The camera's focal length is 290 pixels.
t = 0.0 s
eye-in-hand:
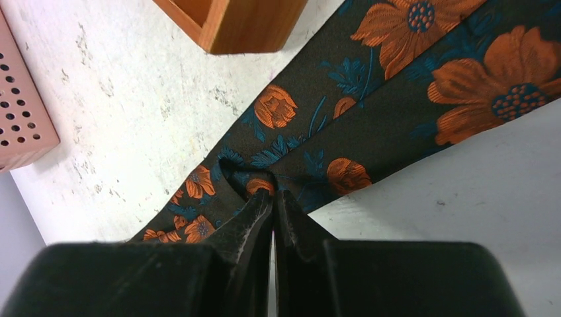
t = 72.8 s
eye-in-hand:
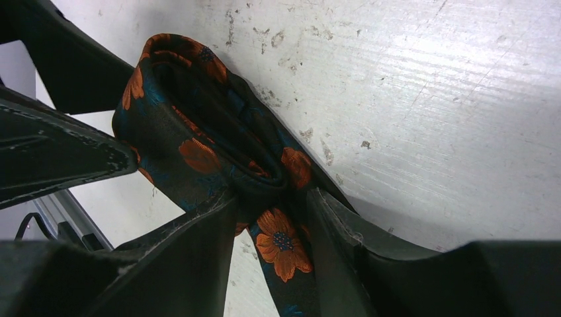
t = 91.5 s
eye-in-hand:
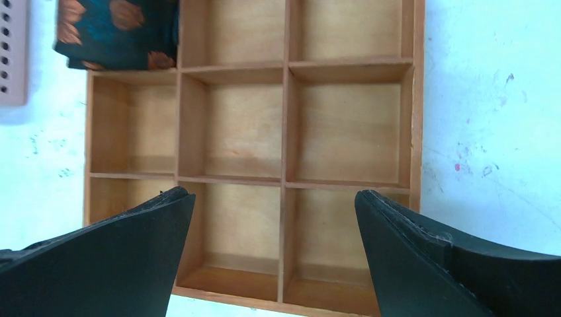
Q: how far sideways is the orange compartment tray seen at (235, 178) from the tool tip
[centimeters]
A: Left 3.2 cm
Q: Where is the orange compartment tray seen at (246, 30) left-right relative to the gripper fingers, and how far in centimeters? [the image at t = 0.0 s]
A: Left 1.0 cm
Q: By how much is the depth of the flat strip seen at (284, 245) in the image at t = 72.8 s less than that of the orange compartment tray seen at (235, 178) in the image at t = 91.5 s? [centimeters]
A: 8.2 cm
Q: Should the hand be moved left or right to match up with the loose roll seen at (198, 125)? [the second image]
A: Left
